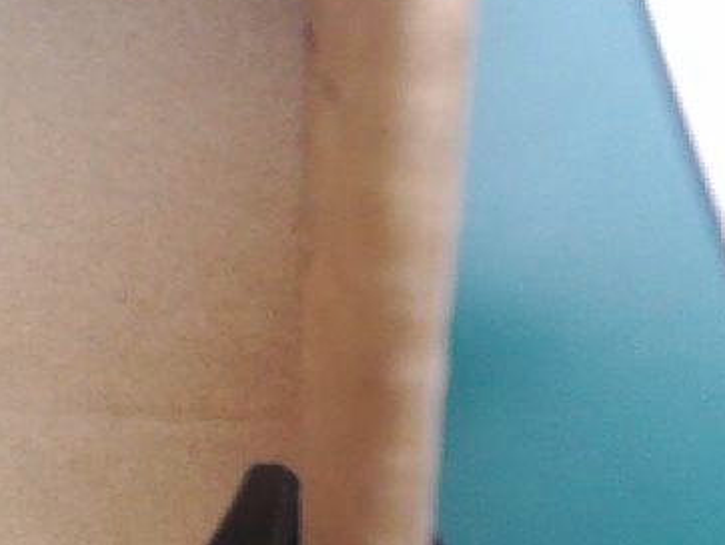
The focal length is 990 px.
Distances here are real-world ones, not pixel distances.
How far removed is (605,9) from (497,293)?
0.05 metres

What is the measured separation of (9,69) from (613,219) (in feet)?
0.34

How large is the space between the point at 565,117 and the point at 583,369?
44mm

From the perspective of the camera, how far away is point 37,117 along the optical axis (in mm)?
150

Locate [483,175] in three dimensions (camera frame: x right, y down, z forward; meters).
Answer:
(0.021, -0.017, 0.170)

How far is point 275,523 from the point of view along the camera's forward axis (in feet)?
0.33

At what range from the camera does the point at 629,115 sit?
0.561 feet

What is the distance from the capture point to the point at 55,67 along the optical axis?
14.9 centimetres

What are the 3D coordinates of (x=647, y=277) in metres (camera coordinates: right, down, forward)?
(0.050, 0.001, 0.176)

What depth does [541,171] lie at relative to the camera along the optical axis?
0.17 metres

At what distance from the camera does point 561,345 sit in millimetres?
176

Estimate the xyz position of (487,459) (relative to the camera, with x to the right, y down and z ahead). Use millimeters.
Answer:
(22, 33, 178)

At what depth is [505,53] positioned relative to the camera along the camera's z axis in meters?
0.17

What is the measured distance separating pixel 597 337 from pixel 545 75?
4.6 centimetres

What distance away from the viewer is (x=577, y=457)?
0.589 feet

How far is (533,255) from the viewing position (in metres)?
0.17
